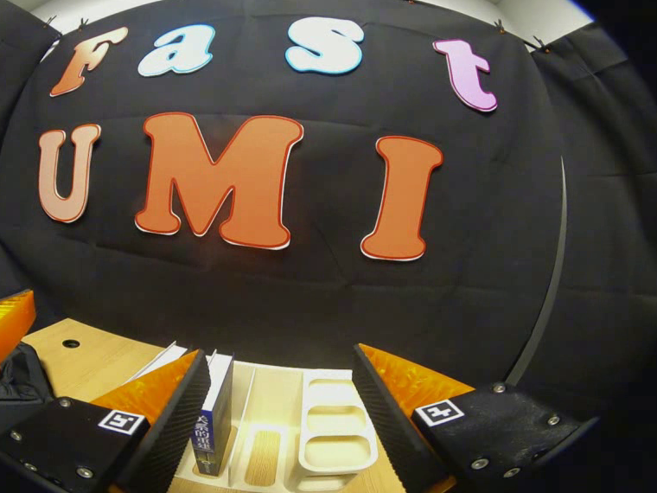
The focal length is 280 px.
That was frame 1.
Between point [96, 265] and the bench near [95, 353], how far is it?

27.9 centimeters

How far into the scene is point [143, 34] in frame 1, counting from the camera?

42.1 centimeters

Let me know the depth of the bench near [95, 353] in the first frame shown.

48.7 centimeters

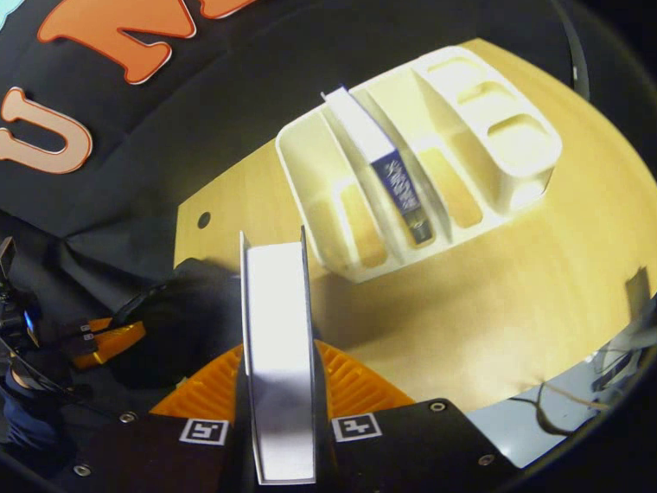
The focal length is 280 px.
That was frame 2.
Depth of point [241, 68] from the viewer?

42.4 centimeters

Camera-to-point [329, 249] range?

39.2 centimeters

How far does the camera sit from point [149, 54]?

29.8 centimeters

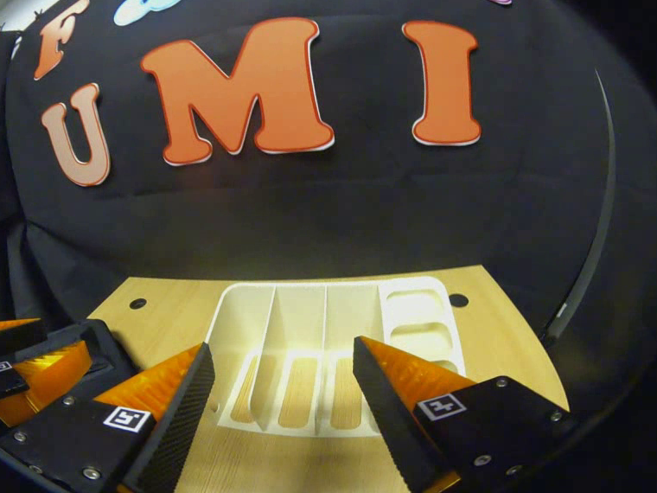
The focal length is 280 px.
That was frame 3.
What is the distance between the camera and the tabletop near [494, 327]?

49.3 centimeters

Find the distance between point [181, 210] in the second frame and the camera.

82.0 centimeters

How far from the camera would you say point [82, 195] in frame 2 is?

57.0 centimeters

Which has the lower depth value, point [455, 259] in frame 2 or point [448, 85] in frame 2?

Point [448, 85] in frame 2

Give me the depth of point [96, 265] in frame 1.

54.3 centimeters

